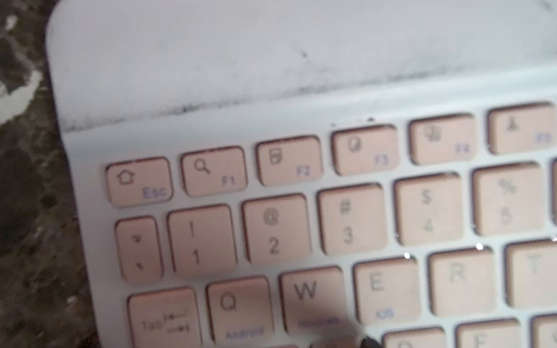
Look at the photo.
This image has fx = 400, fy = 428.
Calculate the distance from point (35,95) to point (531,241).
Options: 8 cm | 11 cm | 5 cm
11 cm
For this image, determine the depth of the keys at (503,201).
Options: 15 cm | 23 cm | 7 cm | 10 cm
10 cm
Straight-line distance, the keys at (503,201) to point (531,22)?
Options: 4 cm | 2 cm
4 cm
